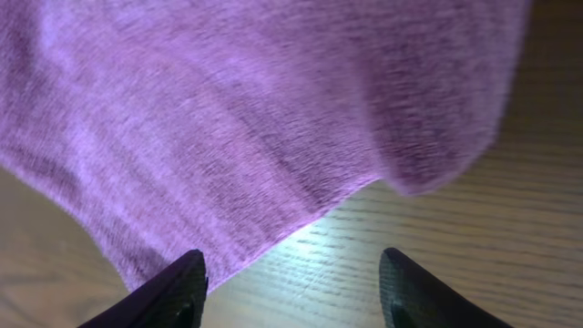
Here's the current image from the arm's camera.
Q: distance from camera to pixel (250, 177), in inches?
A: 5.7 inches.
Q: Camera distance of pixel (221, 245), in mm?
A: 166 millimetres.
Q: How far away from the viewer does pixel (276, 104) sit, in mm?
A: 129 millimetres.
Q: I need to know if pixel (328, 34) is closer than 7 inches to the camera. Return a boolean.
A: True
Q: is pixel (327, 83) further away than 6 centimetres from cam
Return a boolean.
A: True
